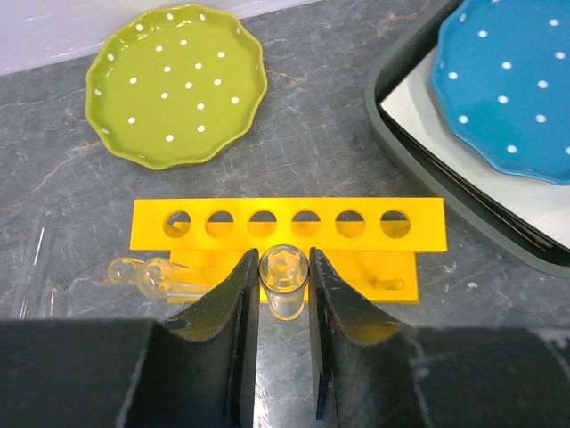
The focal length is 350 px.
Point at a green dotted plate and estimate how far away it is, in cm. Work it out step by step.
Location: (176, 82)
Opposite edges: (87, 101), (264, 71)
Size in the image = √((264 − 87)² + (101 − 71)²) = 180 px
Actual size ≈ 19.0 cm
Distance = focal length × actual size ÷ size in the image = 350 × 19.0 ÷ 180 = 36.9 cm
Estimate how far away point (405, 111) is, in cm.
33.0
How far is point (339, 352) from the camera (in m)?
0.066
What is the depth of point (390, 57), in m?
0.311
